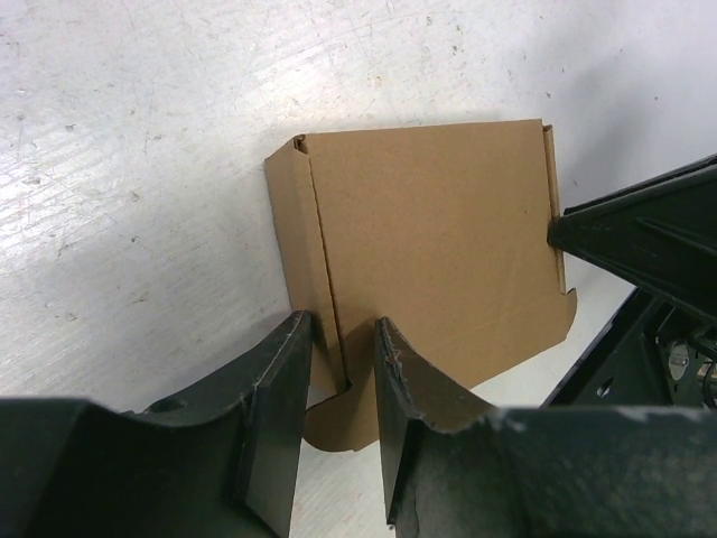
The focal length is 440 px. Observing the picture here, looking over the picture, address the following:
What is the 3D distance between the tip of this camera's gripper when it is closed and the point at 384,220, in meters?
0.038

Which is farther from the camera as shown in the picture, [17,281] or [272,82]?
[272,82]

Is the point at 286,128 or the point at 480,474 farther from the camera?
the point at 286,128

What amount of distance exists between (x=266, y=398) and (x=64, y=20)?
0.123 m

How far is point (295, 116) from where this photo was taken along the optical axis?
16.1 centimetres

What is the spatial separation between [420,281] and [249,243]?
0.062 m

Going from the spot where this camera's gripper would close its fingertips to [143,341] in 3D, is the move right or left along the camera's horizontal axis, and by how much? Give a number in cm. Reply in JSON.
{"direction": "left", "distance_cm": 6.1}

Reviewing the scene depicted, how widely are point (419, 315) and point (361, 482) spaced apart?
0.077 meters

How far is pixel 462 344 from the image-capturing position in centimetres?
17.1

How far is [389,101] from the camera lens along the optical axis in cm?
18.3

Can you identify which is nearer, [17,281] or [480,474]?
[480,474]

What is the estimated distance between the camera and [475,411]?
0.071m

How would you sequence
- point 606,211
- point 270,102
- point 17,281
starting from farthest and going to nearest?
point 606,211 → point 270,102 → point 17,281

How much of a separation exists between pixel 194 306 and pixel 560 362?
0.679 feet

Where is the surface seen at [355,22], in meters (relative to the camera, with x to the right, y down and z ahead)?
(0.000, -0.100, 0.174)

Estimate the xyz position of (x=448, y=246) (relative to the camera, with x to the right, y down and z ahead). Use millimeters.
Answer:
(35, -11, 165)

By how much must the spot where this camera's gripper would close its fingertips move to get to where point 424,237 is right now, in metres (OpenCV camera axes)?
(0.029, -0.030, 0.009)

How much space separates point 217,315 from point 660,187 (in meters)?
0.172

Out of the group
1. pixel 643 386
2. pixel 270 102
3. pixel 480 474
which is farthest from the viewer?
pixel 643 386

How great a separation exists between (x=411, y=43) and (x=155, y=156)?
119 mm

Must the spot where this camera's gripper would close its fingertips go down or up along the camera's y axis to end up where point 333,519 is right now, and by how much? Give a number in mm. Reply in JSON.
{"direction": "down", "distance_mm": 81}

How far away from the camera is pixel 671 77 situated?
0.318 metres

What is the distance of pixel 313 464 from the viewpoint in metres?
0.169

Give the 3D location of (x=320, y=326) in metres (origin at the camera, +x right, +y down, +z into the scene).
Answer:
(-0.011, 0.017, 0.142)

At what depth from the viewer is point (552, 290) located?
20.1cm

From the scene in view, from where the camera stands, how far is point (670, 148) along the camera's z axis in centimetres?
32.0

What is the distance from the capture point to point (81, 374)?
12.7 centimetres
